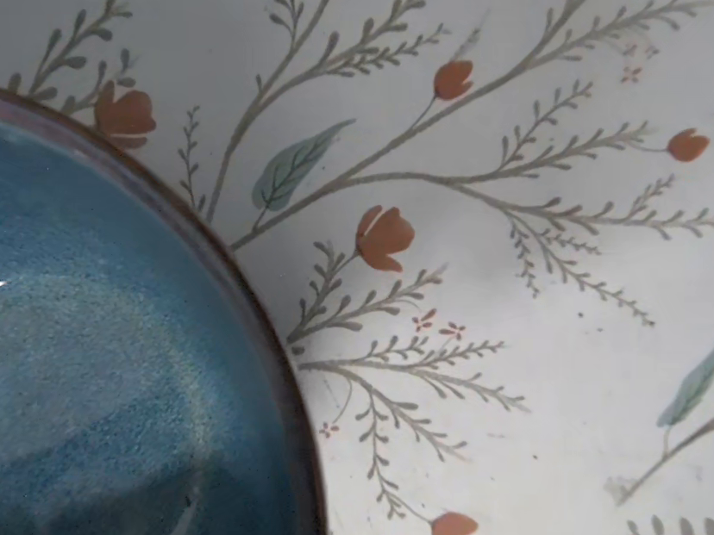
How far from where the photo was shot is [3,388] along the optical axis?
0.141 meters

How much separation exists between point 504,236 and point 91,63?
0.378 feet

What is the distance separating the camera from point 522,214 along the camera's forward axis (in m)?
0.154

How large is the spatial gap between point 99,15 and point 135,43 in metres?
0.012

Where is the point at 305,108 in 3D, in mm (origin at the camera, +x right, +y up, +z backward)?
(-14, 38, -153)

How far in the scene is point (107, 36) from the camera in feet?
0.497

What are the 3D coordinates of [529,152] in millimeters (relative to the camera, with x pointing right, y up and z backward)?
(44, 27, -155)

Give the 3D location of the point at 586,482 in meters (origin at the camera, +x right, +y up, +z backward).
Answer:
(0.060, -0.053, -0.154)

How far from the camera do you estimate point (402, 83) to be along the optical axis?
154 mm

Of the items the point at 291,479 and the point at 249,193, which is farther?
the point at 249,193

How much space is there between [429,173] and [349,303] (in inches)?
1.48

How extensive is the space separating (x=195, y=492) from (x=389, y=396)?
5.5 centimetres

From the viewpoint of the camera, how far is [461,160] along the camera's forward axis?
154mm

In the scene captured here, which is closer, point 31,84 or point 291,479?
point 291,479

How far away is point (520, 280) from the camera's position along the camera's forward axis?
0.506 feet

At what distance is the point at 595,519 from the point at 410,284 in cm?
7.6

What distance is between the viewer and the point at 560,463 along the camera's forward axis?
0.505 ft

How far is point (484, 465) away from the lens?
0.153 meters

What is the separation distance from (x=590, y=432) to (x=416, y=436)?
4.5 centimetres

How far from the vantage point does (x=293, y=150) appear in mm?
153
